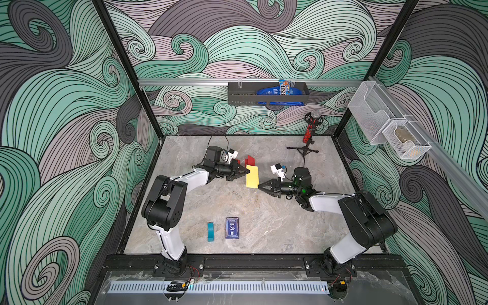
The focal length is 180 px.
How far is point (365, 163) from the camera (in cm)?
100.2
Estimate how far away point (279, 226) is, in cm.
85.7
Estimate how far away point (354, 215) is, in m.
0.473
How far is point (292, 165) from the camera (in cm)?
108.4
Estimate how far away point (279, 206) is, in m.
0.921
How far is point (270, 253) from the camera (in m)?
0.789
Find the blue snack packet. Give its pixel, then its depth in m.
(284, 88), 0.917 m
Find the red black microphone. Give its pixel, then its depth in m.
(314, 118), 0.969 m
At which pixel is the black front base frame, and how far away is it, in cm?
(136, 264), 76.7 cm
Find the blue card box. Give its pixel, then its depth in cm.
(232, 224), 84.6 cm
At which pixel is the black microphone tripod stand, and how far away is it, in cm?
(304, 150), 107.7 cm
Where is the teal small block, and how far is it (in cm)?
(210, 225), 84.0 cm
